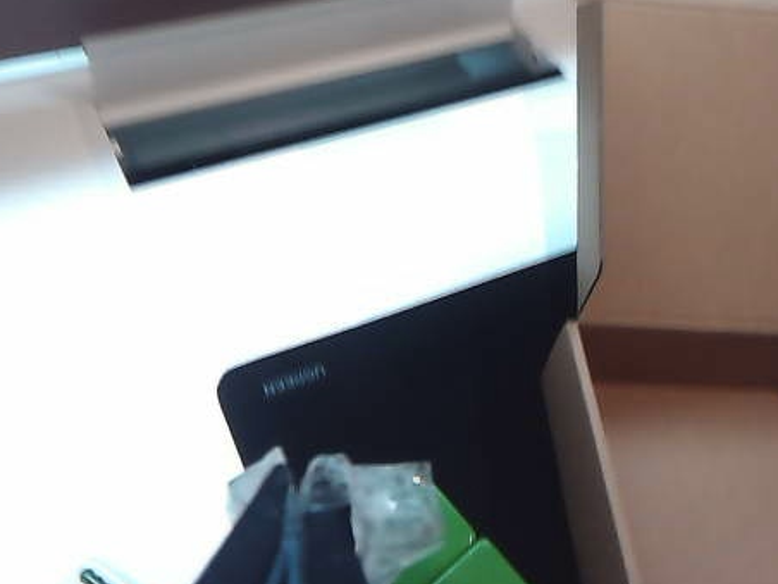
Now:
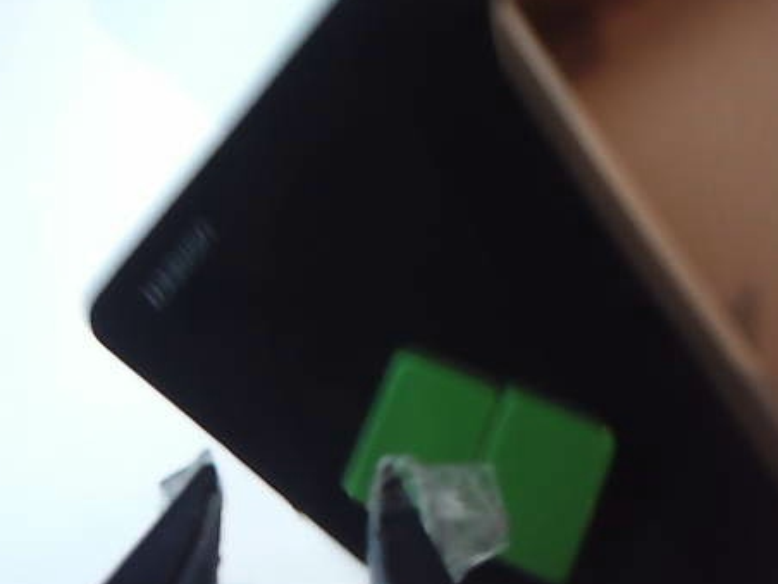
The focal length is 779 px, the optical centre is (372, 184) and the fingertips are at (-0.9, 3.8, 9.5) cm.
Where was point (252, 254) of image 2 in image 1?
[342, 398]
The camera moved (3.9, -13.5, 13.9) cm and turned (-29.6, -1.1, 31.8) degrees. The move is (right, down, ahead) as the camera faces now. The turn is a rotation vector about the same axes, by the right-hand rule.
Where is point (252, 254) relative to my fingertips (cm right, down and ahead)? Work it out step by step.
Same point in image 1: (342, 398)
Lens distortion: small
Without the rotation = (342, 398) rotated by (29.6, 1.1, -31.8) degrees = (362, -13)
Shift in y = -13 − 254 = -267 px
Pixels from centre = -13 − 184 = -197 px
Depth = (focal length × move down − pixels from centre × move ahead) / shift = (779 × (-13.5) − (-197) × 13.9) / (-267) = (-10516.5 − (-2738.3)) / (-267) = -7778.2 / (-267) = 29.1 cm
Right of the camera = (x − centre x) × depth / focal length = (252 − 372) × 29.1 / 779 = -4.5 cm
Down from the camera = (y − centre y) × depth / focal length = (254 − 184) × 29.1 / 779 = 2.6 cm
From the fingertips = (right, down, depth) − fingertips = (-4.5, 2.6, 29.1) − (-0.9, 3.8, 9.5) = (-3.6, -1.2, 19.6) cm
Between the fingers? no
